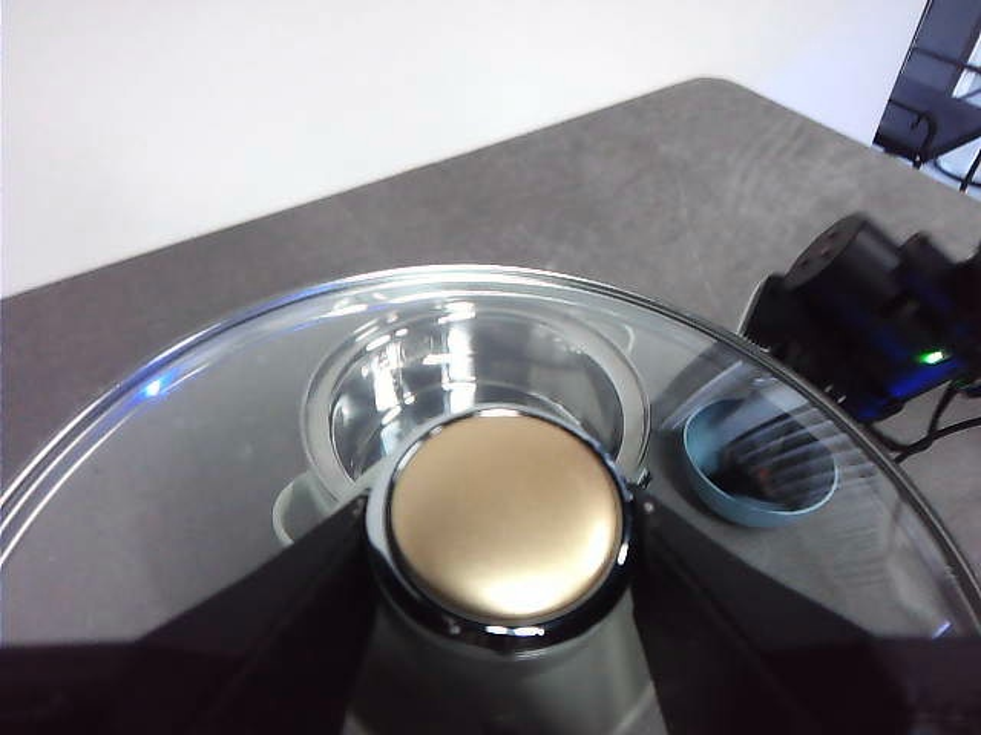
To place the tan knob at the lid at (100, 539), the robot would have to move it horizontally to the left in the image.
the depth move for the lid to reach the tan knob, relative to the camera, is closer
